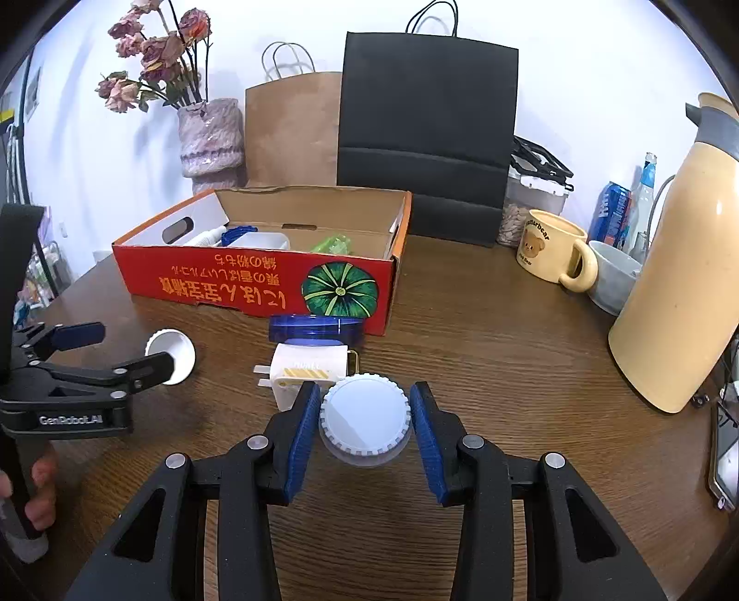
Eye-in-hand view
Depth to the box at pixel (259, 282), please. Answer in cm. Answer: approx. 21.5 cm
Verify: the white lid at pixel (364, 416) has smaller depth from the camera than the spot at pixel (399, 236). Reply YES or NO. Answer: YES
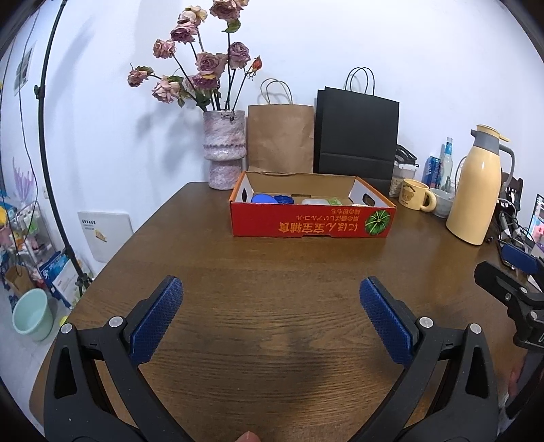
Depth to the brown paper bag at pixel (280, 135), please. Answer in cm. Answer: approx. 59.6 cm
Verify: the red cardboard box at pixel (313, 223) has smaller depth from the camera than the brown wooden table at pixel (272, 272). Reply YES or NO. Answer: NO
